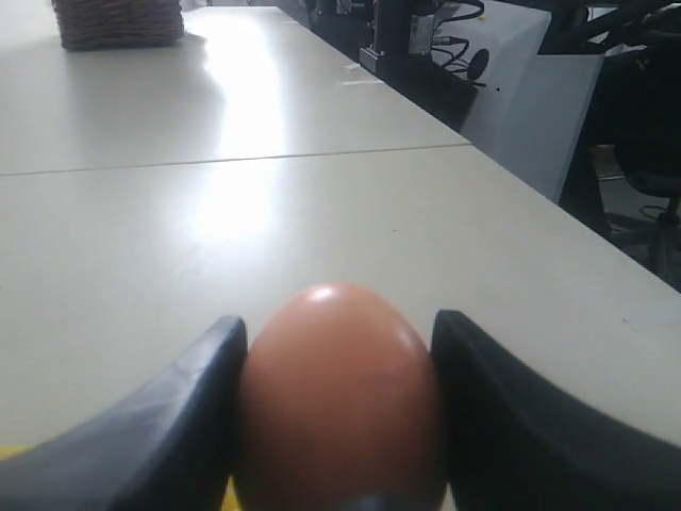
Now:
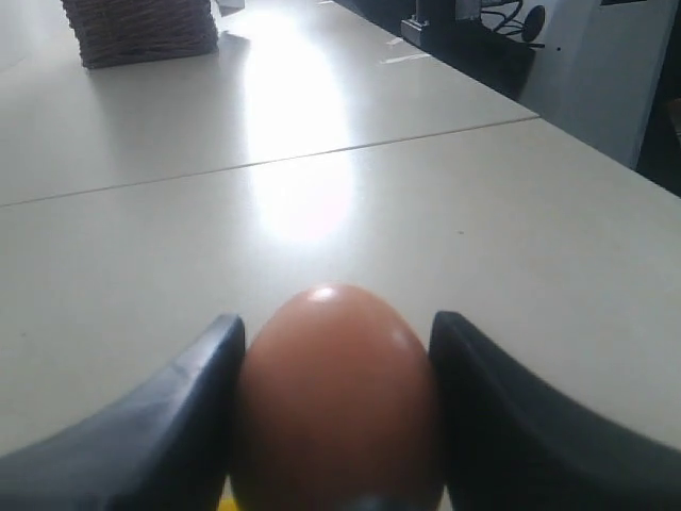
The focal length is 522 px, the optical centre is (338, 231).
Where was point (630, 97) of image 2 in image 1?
[557, 139]
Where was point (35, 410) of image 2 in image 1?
[19, 347]
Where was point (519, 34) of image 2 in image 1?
[465, 73]
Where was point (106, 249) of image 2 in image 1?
[79, 222]
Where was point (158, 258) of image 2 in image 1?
[128, 233]
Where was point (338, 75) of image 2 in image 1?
[300, 90]
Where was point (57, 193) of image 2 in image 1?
[27, 170]
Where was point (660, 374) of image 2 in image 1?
[542, 342]
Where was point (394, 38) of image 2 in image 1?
[352, 63]
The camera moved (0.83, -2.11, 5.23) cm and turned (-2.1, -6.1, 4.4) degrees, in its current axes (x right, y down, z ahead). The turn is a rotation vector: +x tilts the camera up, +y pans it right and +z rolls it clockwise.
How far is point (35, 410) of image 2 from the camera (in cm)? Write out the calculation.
Match in image 1: (19, 347)
Lens distortion: small
With the camera's turn undone = (19, 347) rotated by (2.1, 6.1, -4.4) degrees = (101, 342)
Shift in y = 342 - 410 = -68 px
Pixels from centre = 342 - 231 = 111 px
Depth = (focal length * move down - pixels from centre * move ahead) / shift = (522 * (-2.11) - 111 * 5.23) / (-68) = (-1101.42 - 580.53) / (-68) = -1681.95 / (-68) = 24.7 cm
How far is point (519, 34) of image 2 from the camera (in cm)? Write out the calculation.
Match in image 1: (465, 73)
Lens distortion: small
With the camera's turn undone = (465, 73) rotated by (2.1, 6.1, -4.4) degrees = (514, 35)
Shift in x = 514 - 519 = -5 px, too small to triangulate
Depth by eye ~ 105.0 cm
